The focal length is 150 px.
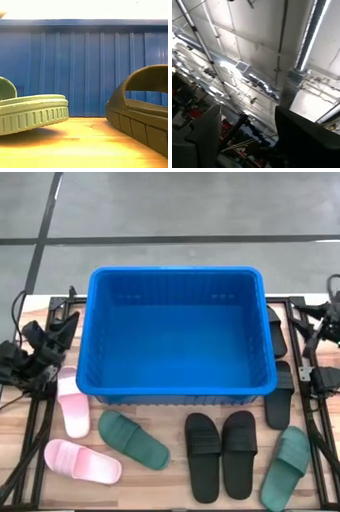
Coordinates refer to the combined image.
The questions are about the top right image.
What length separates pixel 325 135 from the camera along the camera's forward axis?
68 millimetres

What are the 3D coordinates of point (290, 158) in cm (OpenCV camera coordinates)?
(1.9, 4.1, 8.5)

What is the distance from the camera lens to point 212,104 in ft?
16.107

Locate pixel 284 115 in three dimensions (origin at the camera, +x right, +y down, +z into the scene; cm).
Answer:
(1.6, 1.9, 9.2)

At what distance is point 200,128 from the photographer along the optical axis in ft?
0.216

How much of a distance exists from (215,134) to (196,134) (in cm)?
2.2

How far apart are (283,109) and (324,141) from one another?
3.7cm

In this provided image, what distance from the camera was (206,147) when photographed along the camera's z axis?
6.4 centimetres

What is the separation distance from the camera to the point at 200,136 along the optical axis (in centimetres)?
5.9

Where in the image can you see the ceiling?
[248,110]

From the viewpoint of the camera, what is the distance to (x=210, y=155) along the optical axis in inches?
2.83

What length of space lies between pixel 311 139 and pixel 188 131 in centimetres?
5.3

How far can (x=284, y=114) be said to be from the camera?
0.092 meters

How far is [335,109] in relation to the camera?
255.3cm
